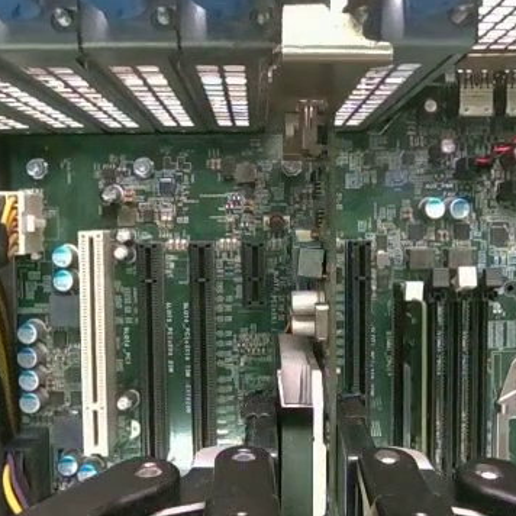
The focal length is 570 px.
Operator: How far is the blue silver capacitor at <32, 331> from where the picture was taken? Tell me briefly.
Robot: Close to 22.1 centimeters.
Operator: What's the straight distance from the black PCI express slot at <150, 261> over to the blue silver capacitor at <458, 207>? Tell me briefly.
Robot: About 12.2 centimeters, straight-line.
